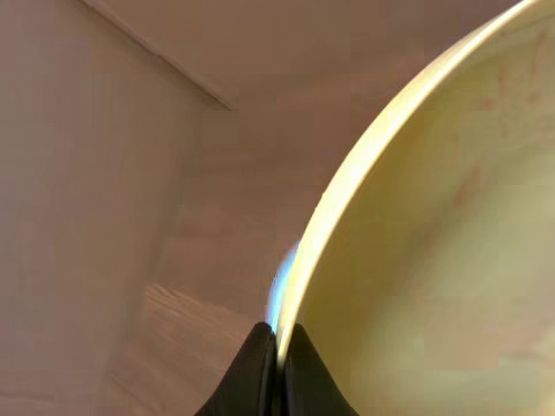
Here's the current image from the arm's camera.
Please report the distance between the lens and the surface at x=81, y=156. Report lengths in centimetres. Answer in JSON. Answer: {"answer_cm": 65.7}
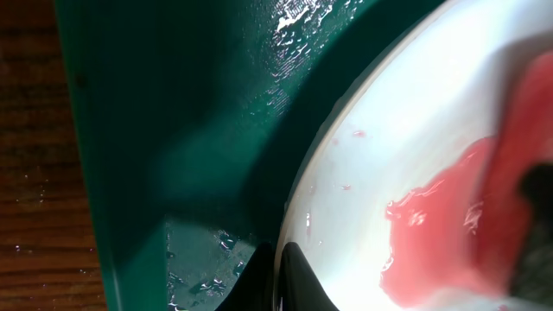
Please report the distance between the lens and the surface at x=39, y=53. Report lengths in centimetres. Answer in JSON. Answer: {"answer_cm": 6.7}
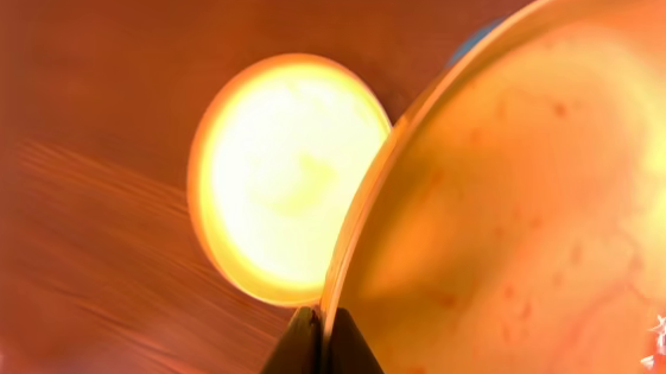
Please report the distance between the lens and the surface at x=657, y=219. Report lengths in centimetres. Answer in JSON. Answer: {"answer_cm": 13.2}
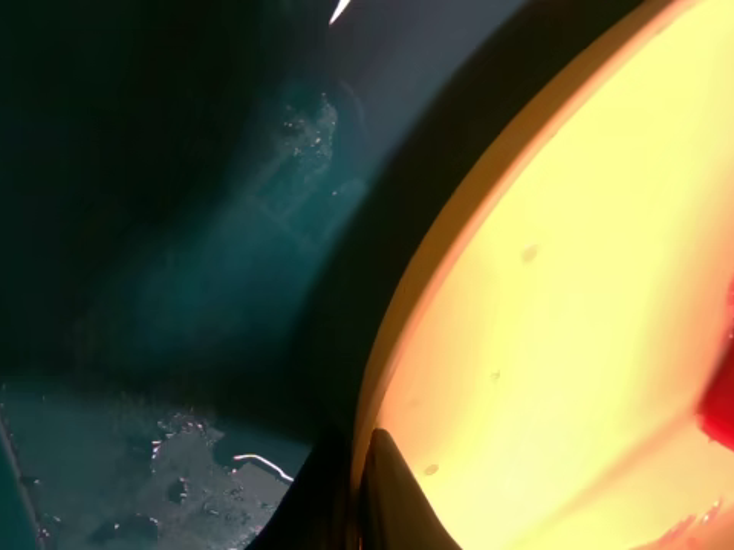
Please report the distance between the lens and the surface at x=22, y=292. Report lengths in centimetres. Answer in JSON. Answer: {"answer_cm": 7.0}
